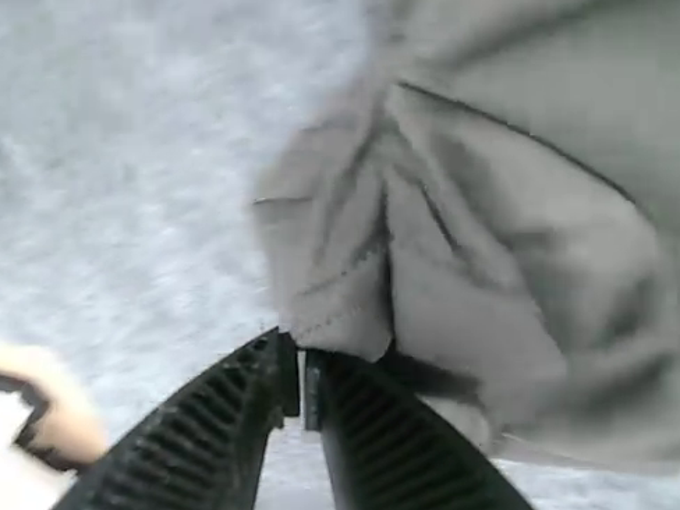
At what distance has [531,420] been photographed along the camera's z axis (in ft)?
0.493

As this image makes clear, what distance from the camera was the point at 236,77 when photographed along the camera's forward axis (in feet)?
0.448

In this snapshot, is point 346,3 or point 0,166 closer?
point 346,3

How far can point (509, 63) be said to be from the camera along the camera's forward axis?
0.383 feet

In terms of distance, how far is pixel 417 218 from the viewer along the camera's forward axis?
136 mm

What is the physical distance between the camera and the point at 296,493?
0.746ft

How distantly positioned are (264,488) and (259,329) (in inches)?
3.10

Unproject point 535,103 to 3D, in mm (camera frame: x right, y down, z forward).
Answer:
(37, -28, 119)

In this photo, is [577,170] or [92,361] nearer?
[577,170]

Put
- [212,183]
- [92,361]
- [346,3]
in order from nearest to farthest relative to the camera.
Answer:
[346,3], [212,183], [92,361]

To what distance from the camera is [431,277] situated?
0.140 meters

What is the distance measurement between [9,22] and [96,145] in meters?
0.032

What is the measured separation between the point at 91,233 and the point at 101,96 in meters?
0.043

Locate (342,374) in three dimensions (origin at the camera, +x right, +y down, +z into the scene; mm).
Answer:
(0, 23, 122)

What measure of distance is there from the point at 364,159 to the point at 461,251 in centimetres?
2.9

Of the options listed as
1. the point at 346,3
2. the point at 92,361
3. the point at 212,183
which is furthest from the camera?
the point at 92,361

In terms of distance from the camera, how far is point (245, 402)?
109 mm

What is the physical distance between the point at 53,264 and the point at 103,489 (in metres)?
0.113

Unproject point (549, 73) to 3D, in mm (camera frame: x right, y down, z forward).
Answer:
(38, -33, 116)

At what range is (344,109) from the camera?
0.133 metres

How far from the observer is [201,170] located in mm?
153

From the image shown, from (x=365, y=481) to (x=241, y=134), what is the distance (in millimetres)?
84

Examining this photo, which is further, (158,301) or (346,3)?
(158,301)
